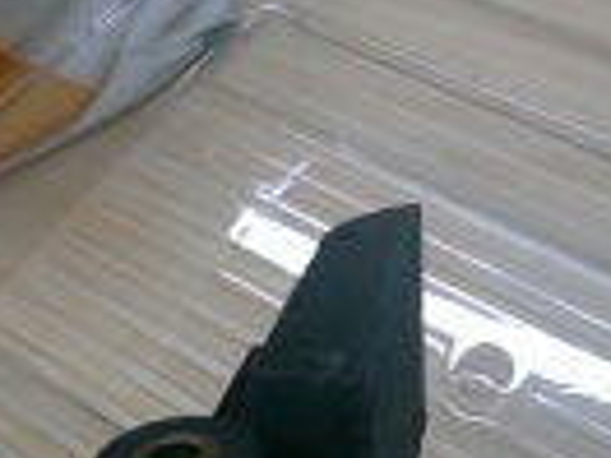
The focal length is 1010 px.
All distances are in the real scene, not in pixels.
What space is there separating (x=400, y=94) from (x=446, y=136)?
0.021 m

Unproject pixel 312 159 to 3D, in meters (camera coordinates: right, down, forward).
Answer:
(0.003, -0.019, 0.277)

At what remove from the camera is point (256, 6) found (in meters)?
0.313

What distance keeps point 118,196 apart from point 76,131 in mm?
26

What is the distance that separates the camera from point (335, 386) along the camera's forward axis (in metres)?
0.073

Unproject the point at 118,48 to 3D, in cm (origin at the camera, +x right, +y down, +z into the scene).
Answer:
(-4.9, -4.9, 29.2)

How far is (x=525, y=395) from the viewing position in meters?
0.220

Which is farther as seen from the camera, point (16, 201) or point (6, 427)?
point (16, 201)

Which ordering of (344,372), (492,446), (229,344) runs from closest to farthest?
1. (344,372)
2. (492,446)
3. (229,344)

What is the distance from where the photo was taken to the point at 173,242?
271 mm

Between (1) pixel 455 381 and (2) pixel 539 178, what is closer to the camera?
(1) pixel 455 381

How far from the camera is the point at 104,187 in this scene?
28.9 cm

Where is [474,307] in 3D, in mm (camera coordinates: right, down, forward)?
(40, 19, 237)

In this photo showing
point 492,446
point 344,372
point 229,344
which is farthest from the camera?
point 229,344

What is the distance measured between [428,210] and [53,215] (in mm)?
101

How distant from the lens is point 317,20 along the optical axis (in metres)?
0.308

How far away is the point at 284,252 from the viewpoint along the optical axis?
0.856ft

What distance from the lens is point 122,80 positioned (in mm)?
298

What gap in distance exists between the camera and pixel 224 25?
0.308 m

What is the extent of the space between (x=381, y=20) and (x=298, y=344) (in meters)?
0.236

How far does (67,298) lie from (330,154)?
75 mm

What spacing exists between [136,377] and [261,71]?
9.9 cm
